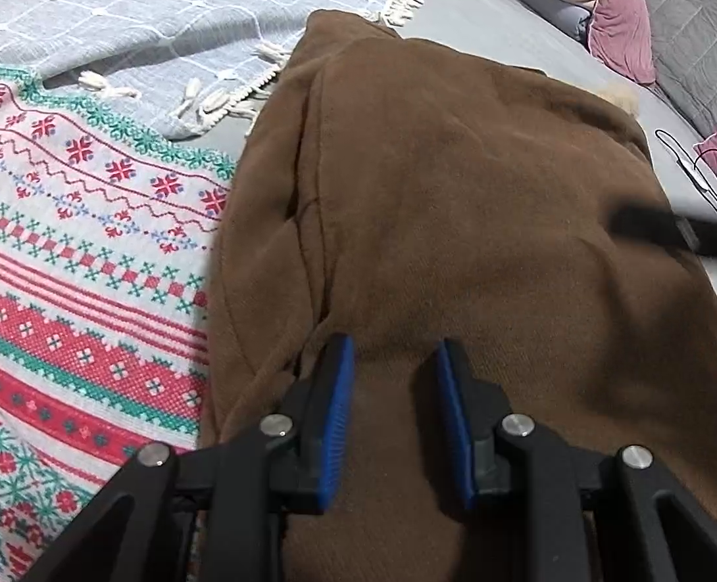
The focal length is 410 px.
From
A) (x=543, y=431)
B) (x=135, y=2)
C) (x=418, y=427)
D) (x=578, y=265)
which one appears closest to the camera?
(x=543, y=431)

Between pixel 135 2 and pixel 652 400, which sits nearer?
pixel 652 400

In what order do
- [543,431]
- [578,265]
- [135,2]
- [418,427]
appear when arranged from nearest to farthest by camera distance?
[543,431]
[418,427]
[578,265]
[135,2]

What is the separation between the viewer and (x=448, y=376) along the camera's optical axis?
0.10 meters

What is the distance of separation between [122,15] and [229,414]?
32.9cm

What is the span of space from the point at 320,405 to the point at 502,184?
0.11m

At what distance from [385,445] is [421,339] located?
0.03 meters

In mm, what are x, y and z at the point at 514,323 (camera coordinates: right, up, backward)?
(50, -11, -124)

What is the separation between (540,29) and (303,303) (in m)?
1.07

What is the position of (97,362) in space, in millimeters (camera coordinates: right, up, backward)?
(-90, -27, -118)

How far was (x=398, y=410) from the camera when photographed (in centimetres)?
10.9

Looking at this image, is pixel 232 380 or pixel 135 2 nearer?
pixel 232 380

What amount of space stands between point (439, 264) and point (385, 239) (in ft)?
0.06

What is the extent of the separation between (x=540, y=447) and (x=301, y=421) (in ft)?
0.16

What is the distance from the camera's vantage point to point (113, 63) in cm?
19.1

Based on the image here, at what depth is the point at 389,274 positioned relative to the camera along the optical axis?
0.12 meters

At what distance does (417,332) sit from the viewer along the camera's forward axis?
0.12 metres

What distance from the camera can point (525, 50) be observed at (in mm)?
580

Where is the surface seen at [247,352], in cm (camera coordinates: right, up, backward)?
(-3.2, -1.8, -11.2)

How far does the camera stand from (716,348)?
0.388 ft

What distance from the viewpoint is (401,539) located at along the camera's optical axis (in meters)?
0.09

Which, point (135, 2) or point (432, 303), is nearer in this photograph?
point (432, 303)

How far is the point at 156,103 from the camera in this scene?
19.4cm
